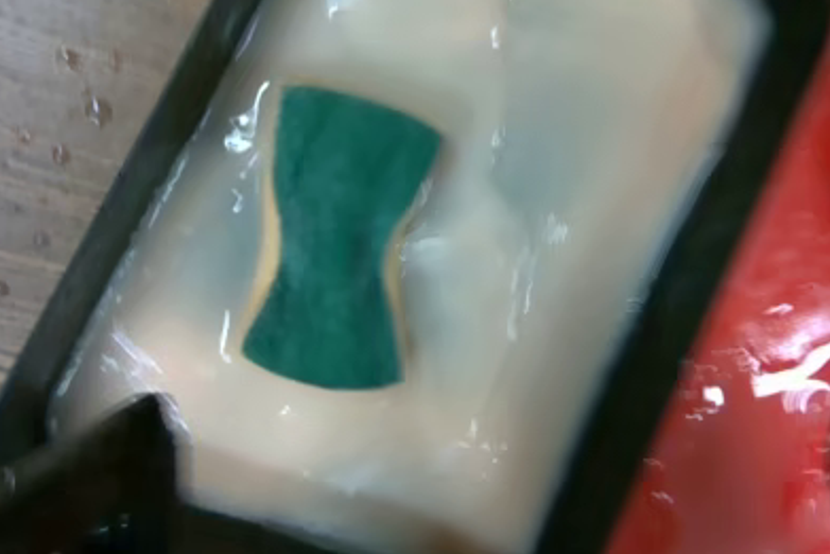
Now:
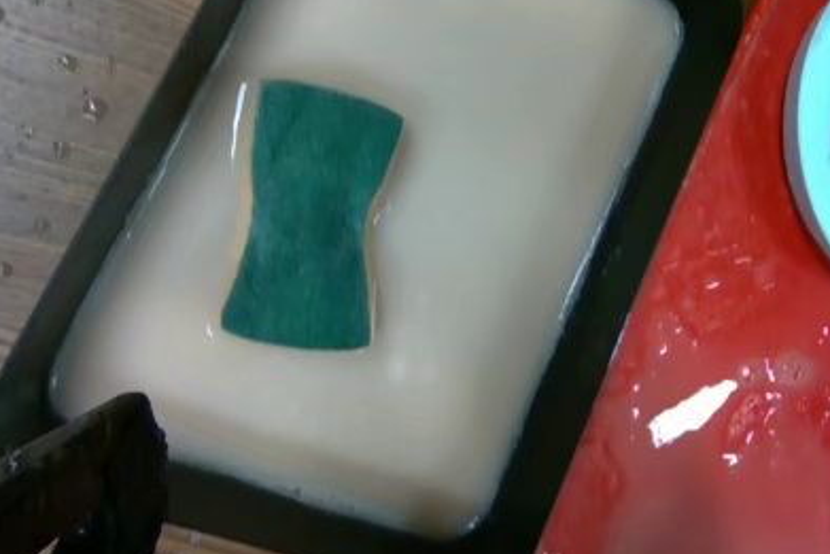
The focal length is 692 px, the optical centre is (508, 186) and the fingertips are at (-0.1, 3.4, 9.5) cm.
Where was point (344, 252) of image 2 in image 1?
[367, 281]
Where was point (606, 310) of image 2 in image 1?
[665, 340]
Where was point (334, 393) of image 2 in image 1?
[361, 435]
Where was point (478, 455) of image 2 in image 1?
[517, 500]
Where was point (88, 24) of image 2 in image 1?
[90, 15]
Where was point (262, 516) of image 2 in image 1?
out of view
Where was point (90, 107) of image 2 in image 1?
[93, 108]
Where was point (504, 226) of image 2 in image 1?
[552, 248]
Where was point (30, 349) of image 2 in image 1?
[29, 372]
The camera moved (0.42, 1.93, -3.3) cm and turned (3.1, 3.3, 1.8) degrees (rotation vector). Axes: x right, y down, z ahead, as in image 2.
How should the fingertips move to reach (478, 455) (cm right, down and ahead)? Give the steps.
In image 1: (517, 500)
Lens distortion: small
Without the rotation = (517, 500) rotated by (-3.1, -3.3, -1.8) degrees = (488, 547)
Shift in y = 547 − 455 = 92 px
Pixels from centre = 547 − 186 = 361 px
Depth = (focal length × move down − pixels from centre × move ahead) ÷ shift = (692 × 1.93 − 361 × (-3.3)) ÷ 92 = (1335.56 − (-1191.3)) ÷ 92 = 2526.86 ÷ 92 = 27.5 cm
Right of the camera = (x − centre x) × depth ÷ focal length = (478 − 508) × 27.5 ÷ 692 = -1.2 cm
Down from the camera = (y − centre y) × depth ÷ focal length = (455 − 186) × 27.5 ÷ 692 = 10.7 cm
Offset = (right, down, depth) − fingertips = (-1.2, 10.7, 27.5) − (-0.1, 3.4, 9.5) = (-1.1, 7.3, 18.0) cm
Would the fingertips close on that exact spot? no
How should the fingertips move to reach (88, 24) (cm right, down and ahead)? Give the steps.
In image 1: (90, 15)
Lens distortion: small
Without the rotation = (90, 15) rotated by (-3.1, -3.3, -1.8) degrees = (34, 63)
Shift in x = 34 − 88 = -54 px
Pixels from centre = 34 − 508 = -474 px
Depth = (focal length × move right − pixels from centre × move ahead) ÷ shift = (692 × 0.42 − (-474) × (-3.3)) ÷ (-54) = (290.64 − 1564.2) ÷ (-54) = -1273.56 ÷ (-54) = 23.6 cm
Right of the camera ≈ -14.5 cm
Down from the camera ≈ -5.6 cm
Offset = (right, down, depth) − fingertips = (-14.5, -5.6, 23.6) − (-0.1, 3.4, 9.5) = (-14.4, -9.0, 14.1) cm
Would the fingertips close on that exact spot? no
